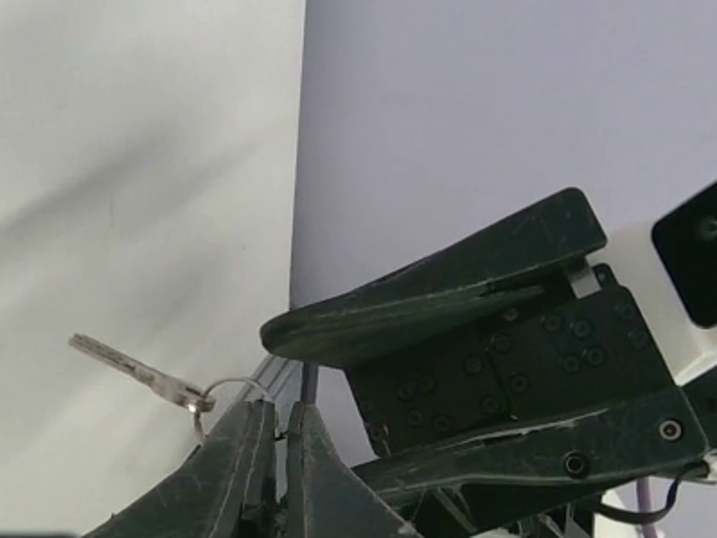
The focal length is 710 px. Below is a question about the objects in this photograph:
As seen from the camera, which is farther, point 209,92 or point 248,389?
point 248,389

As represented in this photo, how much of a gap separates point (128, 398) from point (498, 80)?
1.373 feet

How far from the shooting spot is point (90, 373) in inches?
13.82

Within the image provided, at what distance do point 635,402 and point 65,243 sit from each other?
244mm

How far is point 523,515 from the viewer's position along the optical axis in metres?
0.221

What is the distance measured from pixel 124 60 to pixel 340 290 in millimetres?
430

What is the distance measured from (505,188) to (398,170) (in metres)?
0.101

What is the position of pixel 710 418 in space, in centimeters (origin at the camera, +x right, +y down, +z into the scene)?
(13.7, 5.9, 28.0)

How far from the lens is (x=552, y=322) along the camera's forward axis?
0.233 m

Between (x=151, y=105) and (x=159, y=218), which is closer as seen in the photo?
(x=151, y=105)

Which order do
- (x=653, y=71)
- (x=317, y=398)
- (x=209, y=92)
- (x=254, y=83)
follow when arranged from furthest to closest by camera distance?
(x=317, y=398), (x=653, y=71), (x=254, y=83), (x=209, y=92)

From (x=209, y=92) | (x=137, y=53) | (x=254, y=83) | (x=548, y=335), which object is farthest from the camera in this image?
(x=254, y=83)

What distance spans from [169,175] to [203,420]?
202mm

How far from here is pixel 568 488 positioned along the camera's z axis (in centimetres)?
21.4

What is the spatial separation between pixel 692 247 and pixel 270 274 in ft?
1.388

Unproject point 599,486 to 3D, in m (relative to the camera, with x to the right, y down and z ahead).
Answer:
(0.072, 0.066, 0.212)

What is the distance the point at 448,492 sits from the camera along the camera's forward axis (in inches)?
8.49

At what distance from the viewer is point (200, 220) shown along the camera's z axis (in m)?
0.455

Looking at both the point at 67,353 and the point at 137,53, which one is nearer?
the point at 67,353

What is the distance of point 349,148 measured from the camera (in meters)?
0.686

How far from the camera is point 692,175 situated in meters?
0.617

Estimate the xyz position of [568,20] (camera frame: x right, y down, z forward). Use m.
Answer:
(0.169, -0.199, 0.602)

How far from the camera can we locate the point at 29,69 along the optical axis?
274 mm
